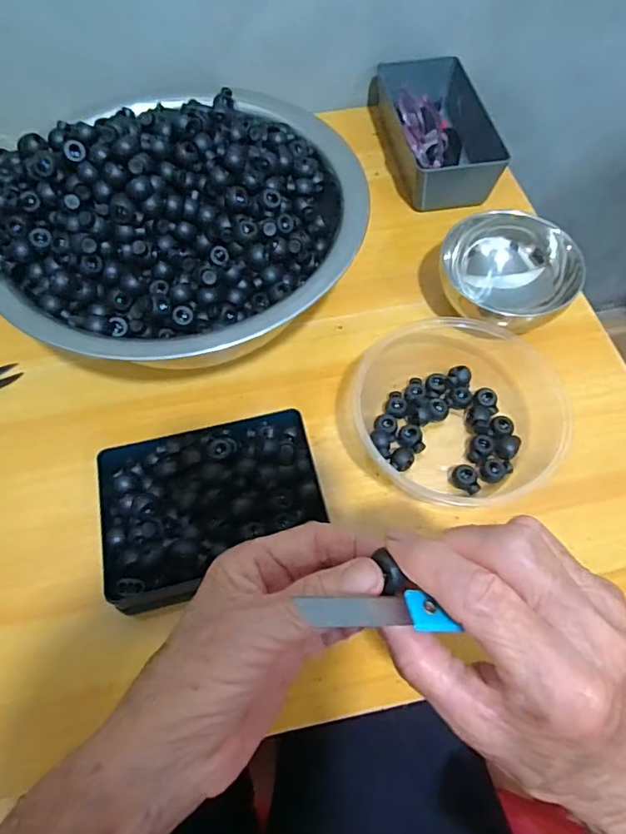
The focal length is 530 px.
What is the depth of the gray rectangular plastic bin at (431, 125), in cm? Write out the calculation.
Opposite edges: (414, 60), (470, 206)
Real span: about 16.0 cm
Span in pixels = sqrt((470 - 414)^2 + (206 - 60)^2) = 156 px
Depth = focal length * real span / span in pixels = 530 * 16.0 / 156 = 54.4 cm
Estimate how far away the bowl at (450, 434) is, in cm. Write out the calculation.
Opposite edges: (350, 413), (571, 413)
Real span: about 16.3 cm
Span in pixels = 571 - 350 = 221 px
Depth = focal length * real span / span in pixels = 530 * 16.3 / 221 = 39.1 cm
